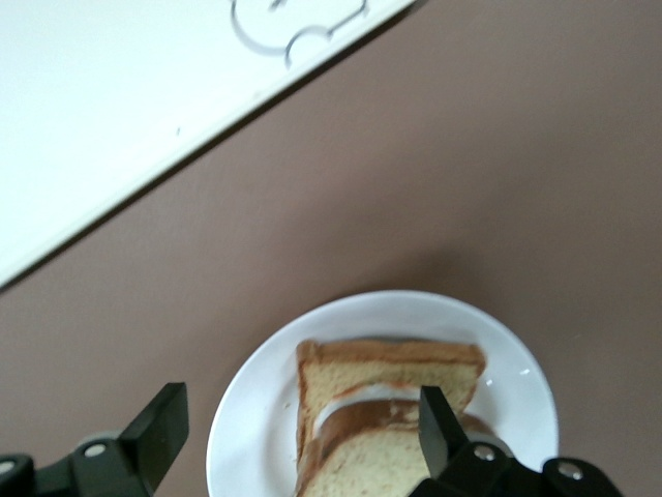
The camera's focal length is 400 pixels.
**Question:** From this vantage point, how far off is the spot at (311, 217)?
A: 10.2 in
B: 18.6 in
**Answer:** A

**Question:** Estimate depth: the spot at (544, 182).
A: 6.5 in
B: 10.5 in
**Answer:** B

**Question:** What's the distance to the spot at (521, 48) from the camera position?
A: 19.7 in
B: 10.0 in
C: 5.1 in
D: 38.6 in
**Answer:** B

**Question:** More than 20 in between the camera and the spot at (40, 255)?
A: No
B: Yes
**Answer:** A

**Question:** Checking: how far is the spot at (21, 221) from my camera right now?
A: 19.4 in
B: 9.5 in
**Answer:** B

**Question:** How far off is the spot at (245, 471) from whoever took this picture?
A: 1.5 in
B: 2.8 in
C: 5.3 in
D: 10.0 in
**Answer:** D

